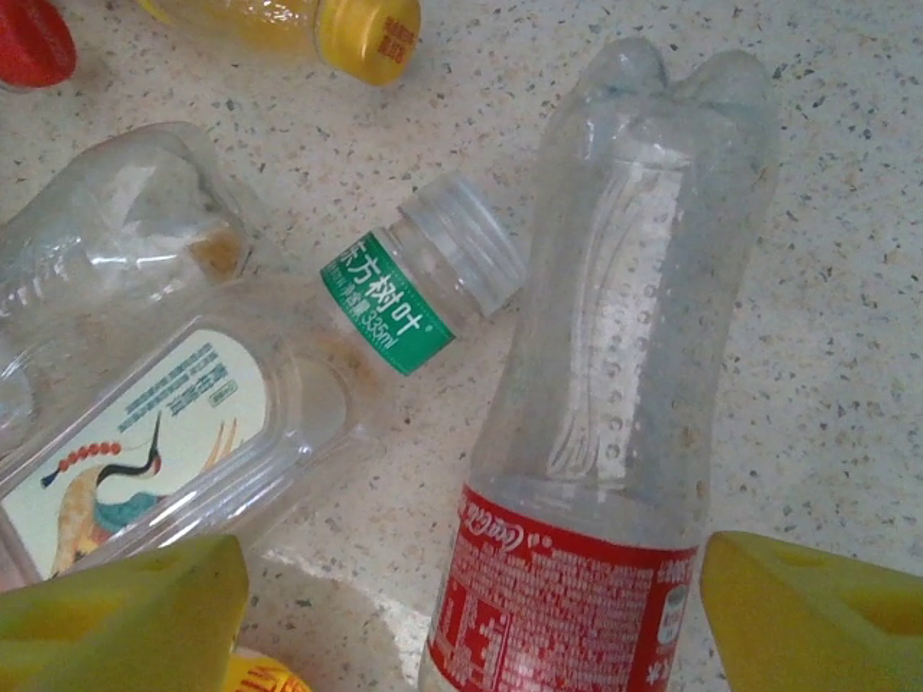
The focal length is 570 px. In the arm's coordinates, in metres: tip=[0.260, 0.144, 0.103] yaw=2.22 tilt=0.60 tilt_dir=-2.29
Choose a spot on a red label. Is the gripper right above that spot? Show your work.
Red label: pixel (564, 606)
Where the gripper would land: (494, 522)
Offset right in the picture ~ 0.015 m
Offset up in the picture ~ -0.016 m
Picture right, in the arm's axes = (cos(yaw), sin(yaw)) = (cos(2.22), sin(2.22)) = (-0.605, 0.797)
Picture up, in the arm's axes = (-sin(yaw), cos(yaw)) = (-0.797, -0.605)
Move = offset right * picture right + offset up * picture up = 0.015 * (-0.605, 0.797) + (-0.016) * (-0.797, -0.605) = (0.004, 0.022) m
New position = tip + move = (0.260, 0.144) + (0.004, 0.022) = (0.264, 0.166) m
Length of the move = sqrt(0.004**2 + 0.022**2) = 0.022 m
Lined up (within 0.02 m)? 0.022 >= 0.02, so no
